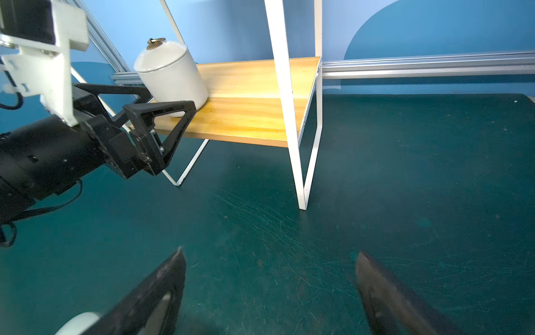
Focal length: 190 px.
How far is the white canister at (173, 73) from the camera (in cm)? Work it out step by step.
Physical size ≈ 7.4 cm
Edge pixels: (149, 90), (194, 61)
Size in pixels = √((194 - 149)² + (90 - 61)²) = 54 px
Depth = focal length · physical size / size in pixels = 190 · 7.4 / 54 = 26.0 cm
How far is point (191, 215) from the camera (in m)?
0.38
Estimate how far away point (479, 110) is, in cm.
41.2
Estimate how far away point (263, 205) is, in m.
0.37
